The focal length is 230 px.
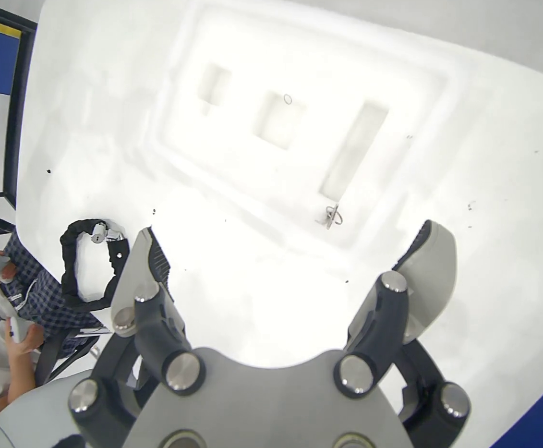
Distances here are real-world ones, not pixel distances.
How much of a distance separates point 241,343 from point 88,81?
51.5cm

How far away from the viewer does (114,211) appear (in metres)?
0.408

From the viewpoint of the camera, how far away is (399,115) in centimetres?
19.4

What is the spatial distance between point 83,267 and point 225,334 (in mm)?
348

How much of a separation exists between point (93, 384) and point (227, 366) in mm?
46

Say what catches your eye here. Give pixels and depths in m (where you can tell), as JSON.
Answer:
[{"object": "foam tray", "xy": [246, 197], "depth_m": 0.263}, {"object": "tiny ring", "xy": [286, 98]}]

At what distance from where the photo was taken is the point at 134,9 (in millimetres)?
318

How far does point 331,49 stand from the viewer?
20.1 cm

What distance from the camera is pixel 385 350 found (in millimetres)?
67

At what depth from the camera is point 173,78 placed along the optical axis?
1.023 feet

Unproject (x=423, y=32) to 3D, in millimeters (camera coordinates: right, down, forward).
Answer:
(143, -181, 191)

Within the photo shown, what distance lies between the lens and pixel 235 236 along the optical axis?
320mm

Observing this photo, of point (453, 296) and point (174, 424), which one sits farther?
point (453, 296)

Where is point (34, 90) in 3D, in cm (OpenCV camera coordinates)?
(-52.6, -29.3, 46.1)

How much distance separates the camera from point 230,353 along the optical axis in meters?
0.358

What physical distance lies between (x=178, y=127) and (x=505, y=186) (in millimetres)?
359

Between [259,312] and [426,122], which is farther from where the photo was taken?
[259,312]

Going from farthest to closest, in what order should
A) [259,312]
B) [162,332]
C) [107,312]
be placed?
[107,312], [259,312], [162,332]
